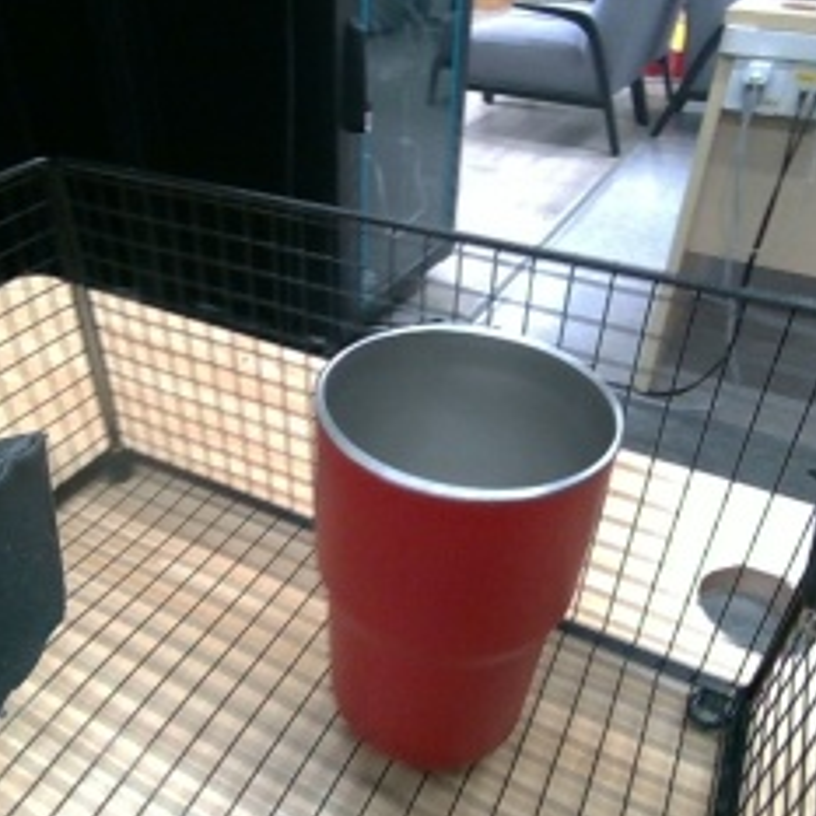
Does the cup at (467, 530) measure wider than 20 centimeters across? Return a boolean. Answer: False
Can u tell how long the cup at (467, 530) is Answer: 14.4 centimeters
